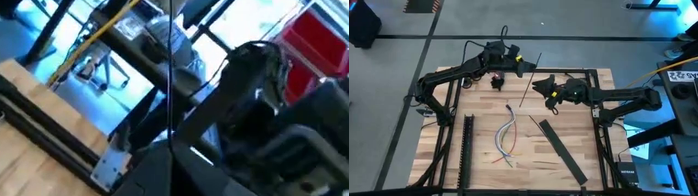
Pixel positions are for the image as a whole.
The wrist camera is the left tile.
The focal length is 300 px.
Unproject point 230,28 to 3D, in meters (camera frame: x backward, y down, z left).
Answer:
(-3.474, -0.783, -0.617)

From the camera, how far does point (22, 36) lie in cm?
232.9

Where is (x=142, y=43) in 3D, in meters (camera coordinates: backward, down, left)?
(-0.984, -0.181, 0.109)

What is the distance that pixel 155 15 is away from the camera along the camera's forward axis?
49.31 inches

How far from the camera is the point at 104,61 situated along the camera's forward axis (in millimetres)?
2619

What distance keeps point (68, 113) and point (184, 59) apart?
20.85 inches

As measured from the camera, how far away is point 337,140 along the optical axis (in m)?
0.239

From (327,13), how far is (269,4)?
22.53 inches

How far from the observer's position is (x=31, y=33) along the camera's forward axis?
8.009 feet

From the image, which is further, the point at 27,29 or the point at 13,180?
the point at 27,29

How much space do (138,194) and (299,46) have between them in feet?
10.290

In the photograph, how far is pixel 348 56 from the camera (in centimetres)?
287.2

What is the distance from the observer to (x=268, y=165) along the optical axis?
20.9 cm

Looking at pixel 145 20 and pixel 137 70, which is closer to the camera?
pixel 137 70

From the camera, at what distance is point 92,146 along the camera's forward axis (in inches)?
27.27

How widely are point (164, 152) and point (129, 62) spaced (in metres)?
0.855
